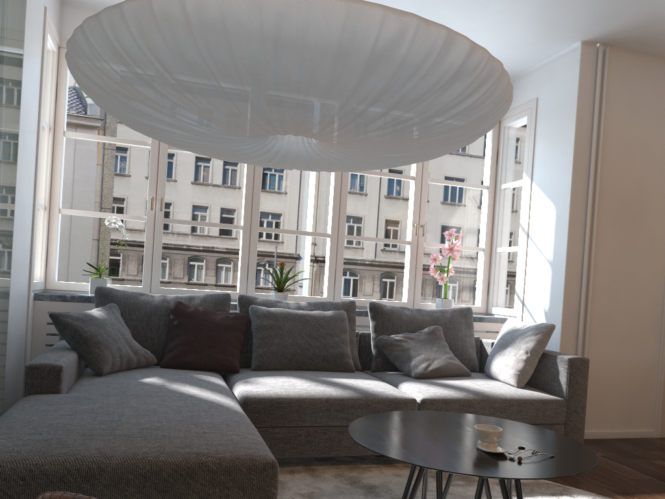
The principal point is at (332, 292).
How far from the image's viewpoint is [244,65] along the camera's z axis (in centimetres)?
142

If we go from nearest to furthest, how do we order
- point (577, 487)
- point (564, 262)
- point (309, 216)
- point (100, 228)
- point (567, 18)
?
1. point (577, 487)
2. point (567, 18)
3. point (564, 262)
4. point (309, 216)
5. point (100, 228)

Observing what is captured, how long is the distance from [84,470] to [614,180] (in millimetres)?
3906

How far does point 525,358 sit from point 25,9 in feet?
11.2

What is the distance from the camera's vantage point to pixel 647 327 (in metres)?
4.25

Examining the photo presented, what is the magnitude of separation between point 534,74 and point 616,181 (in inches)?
42.9

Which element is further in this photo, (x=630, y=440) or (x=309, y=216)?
(x=309, y=216)

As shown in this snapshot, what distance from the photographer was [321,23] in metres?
1.32

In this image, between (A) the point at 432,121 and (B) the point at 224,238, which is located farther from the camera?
(B) the point at 224,238

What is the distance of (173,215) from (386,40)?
5956 centimetres

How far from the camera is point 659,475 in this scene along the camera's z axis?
333 centimetres

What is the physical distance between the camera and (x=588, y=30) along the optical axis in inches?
151

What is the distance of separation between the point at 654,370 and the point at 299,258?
5376cm

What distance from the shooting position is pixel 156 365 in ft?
11.2

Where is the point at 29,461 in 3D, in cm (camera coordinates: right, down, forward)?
(-89, 49, 168)

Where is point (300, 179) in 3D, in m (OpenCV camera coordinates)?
(-3.23, -11.34, 57.62)

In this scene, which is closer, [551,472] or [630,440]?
[551,472]

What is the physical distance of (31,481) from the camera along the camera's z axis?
1648mm

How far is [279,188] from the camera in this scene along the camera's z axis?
57809mm

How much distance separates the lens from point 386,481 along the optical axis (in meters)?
2.90

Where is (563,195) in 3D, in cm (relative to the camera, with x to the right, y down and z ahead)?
(165, -69, 409)

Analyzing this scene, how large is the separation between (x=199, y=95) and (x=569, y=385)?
275 centimetres

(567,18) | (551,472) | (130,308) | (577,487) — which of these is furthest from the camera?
(567,18)
